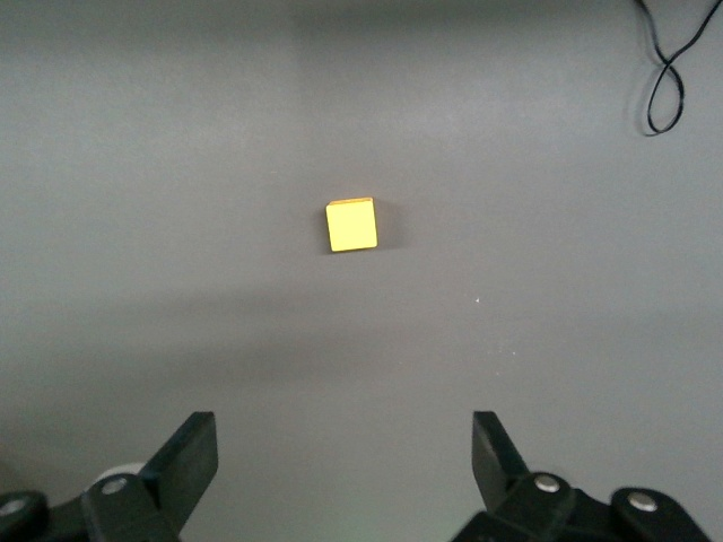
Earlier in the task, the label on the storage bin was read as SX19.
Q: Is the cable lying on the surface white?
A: No, the cable is black.
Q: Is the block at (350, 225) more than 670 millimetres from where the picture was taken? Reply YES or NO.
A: NO.
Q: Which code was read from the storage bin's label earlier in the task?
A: SX19
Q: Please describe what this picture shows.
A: The picture shows a yellow block on a plain grey surface, with a looped black cable at the upper right and two black gripper fingers at the bottom edge.
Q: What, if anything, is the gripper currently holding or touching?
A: The gripper is not holding or touching any object.
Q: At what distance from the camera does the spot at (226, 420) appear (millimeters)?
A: Roughly 583 millimetres.
